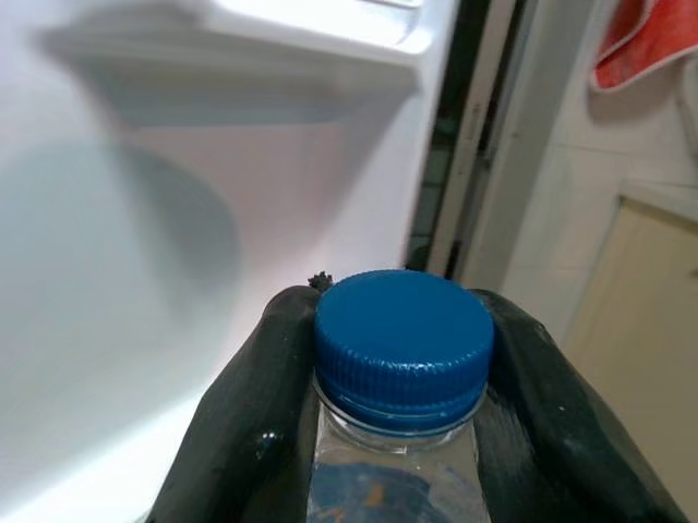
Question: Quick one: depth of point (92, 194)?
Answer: approx. 15.2 cm

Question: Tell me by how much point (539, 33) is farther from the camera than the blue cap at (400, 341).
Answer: approx. 79.8 cm

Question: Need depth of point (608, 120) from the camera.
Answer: approx. 85.5 cm

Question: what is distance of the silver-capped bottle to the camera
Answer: not in the image

